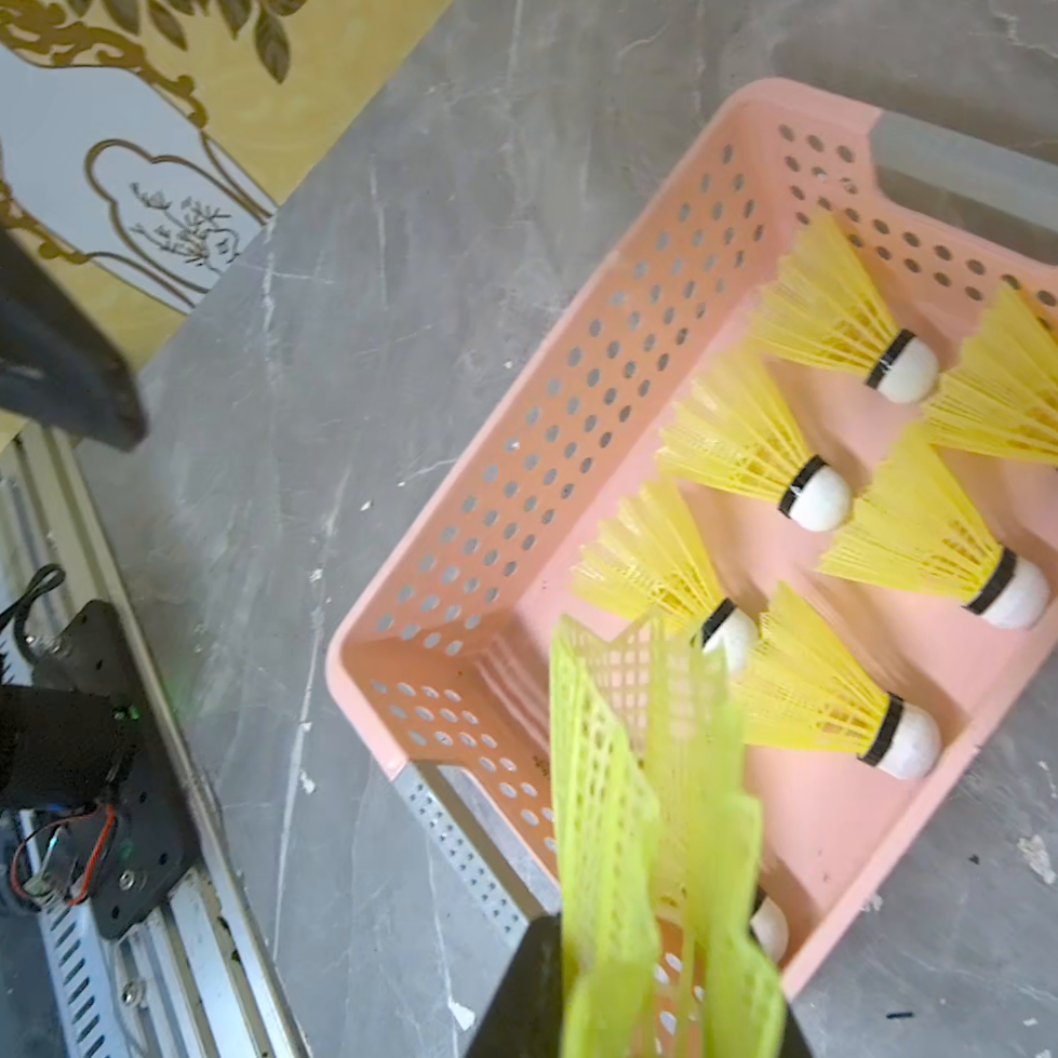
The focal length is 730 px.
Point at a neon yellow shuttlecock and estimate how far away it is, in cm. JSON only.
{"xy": [821, 317], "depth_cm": 30.6}
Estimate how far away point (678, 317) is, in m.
0.349
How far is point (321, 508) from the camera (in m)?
0.454
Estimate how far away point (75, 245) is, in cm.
53.9
